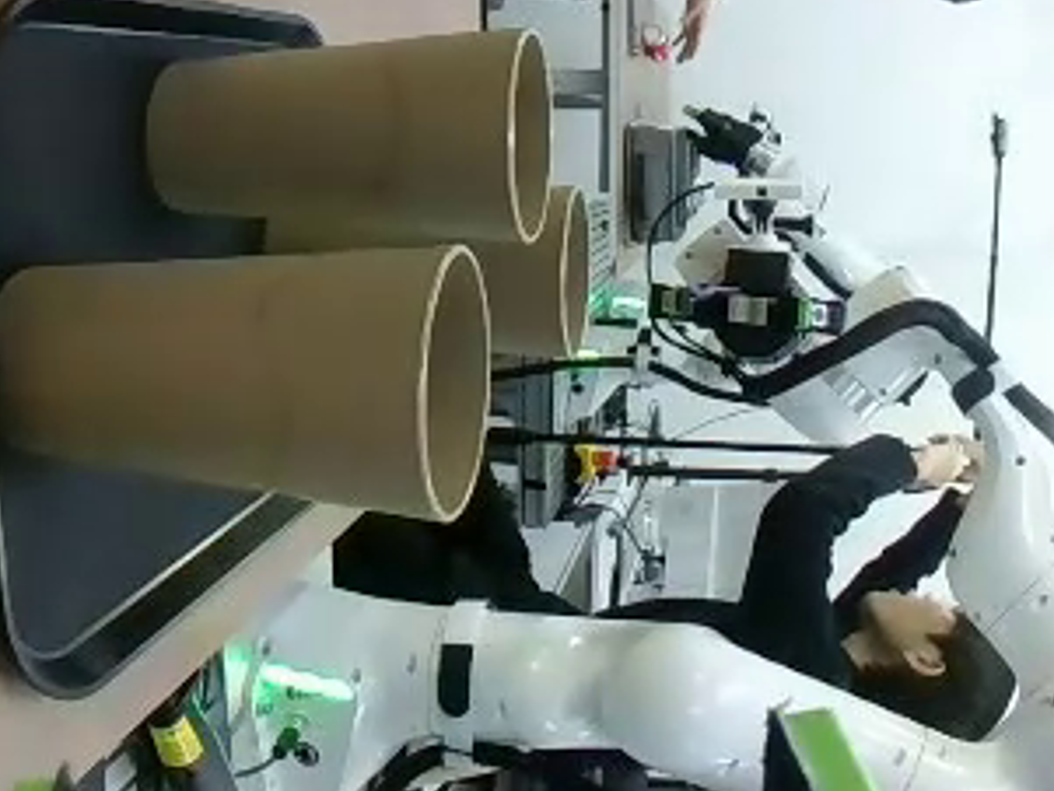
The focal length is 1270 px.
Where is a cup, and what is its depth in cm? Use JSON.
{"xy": [316, 376], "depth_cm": 36.5}
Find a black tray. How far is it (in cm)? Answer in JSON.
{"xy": [92, 558], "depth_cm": 47.9}
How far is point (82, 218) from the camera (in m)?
0.462
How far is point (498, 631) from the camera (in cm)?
94.3
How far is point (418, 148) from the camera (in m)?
0.463
